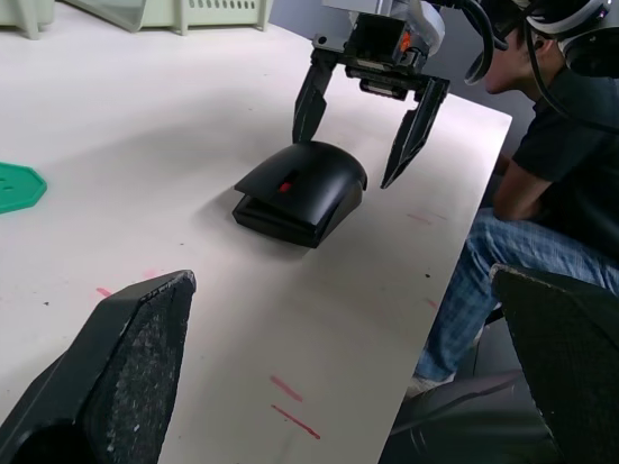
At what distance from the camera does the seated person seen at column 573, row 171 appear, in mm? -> roughly 896 millimeters
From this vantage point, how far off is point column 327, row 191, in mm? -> roughly 272 millimeters
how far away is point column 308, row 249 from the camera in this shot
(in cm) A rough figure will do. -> roughly 26 centimeters
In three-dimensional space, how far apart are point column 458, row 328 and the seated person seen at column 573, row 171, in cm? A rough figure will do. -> roughly 43 centimeters
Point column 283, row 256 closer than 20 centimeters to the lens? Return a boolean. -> false
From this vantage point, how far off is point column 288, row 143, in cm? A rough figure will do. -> roughly 37 centimeters
